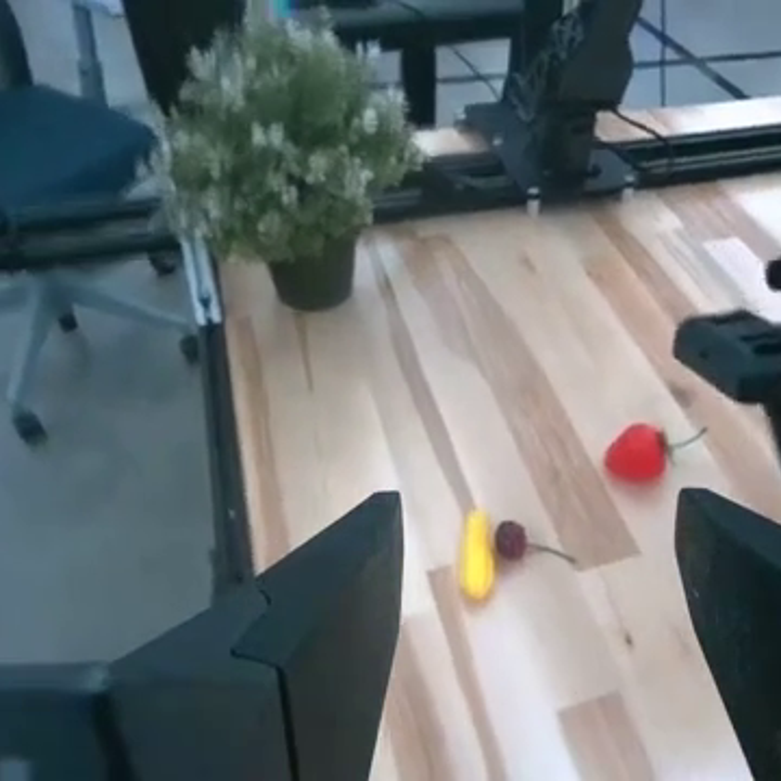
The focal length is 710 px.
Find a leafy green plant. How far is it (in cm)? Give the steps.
Location: (287, 142)
Edge pixels: (165, 209), (372, 81)
Size in the image = sqrt((372 - 165)^2 + (209 - 81)^2) = 243 px
Actual size ≈ 16.7 cm
Depth = focal length * actual size / size in the image = 710 * 16.7 / 243 = 48.8 cm
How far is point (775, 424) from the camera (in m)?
0.34
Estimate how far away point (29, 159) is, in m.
1.38
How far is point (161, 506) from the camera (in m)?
1.47
